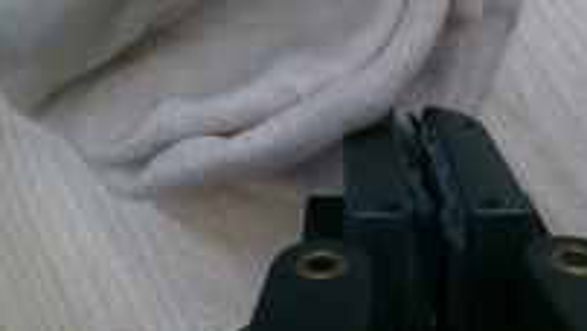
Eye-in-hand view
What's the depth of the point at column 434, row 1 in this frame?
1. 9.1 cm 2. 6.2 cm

1

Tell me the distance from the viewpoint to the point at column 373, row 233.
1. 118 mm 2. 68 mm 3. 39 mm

2

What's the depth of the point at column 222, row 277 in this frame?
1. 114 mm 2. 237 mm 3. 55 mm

1

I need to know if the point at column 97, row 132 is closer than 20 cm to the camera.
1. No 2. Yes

2

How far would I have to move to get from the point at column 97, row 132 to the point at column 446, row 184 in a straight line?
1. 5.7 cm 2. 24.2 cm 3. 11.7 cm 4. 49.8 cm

1

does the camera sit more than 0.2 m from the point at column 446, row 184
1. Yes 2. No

2

